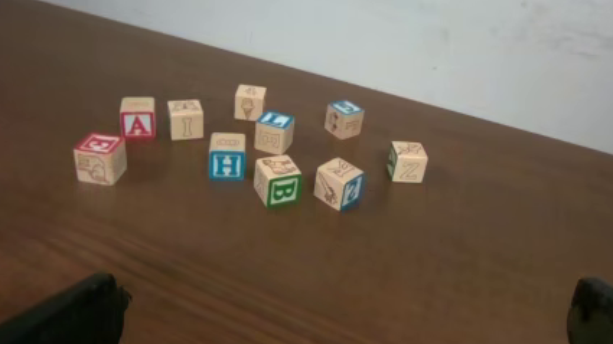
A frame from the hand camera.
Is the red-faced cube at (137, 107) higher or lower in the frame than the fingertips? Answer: higher
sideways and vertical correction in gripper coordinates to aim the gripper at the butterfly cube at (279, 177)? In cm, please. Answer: left 5.4 / down 12.4
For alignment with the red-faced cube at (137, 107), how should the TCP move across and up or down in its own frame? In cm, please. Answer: left 19.9 / down 9.6
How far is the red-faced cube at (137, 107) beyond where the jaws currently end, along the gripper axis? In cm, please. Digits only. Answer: 34.1
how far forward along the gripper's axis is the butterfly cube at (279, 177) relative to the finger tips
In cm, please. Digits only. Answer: 25.9
